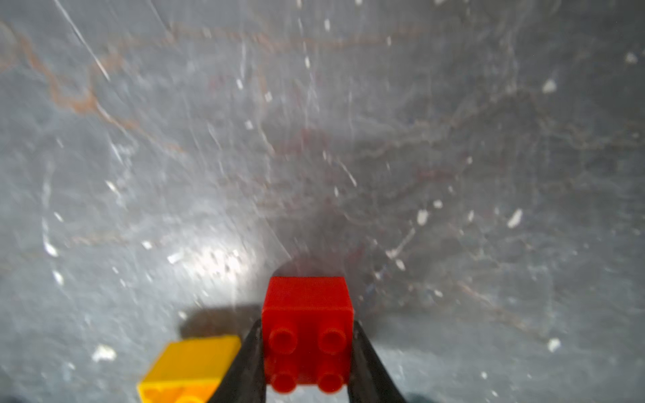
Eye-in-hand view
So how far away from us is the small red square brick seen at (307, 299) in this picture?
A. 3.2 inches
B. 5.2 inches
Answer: A.
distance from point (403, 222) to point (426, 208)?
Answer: 0.4 inches
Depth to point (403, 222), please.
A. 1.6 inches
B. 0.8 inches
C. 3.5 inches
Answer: C.
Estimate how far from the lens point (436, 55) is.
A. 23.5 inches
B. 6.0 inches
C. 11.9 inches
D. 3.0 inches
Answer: D.
